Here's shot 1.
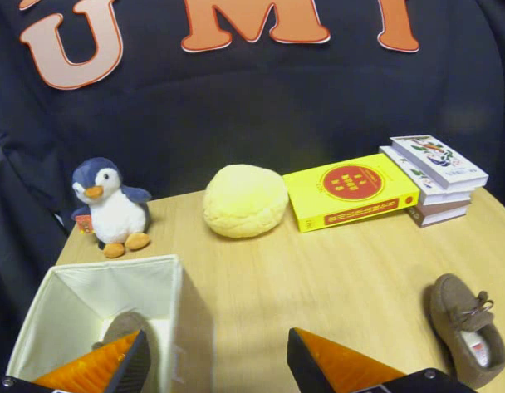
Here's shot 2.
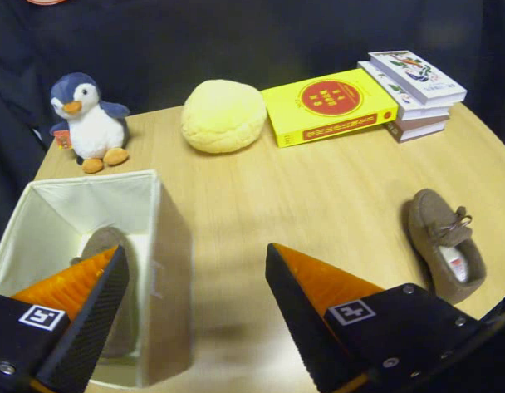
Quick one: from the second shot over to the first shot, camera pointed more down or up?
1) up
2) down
1
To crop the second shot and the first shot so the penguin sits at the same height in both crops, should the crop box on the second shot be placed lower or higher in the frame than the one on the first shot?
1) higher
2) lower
1
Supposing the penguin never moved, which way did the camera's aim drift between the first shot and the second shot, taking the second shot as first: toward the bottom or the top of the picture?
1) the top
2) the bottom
1
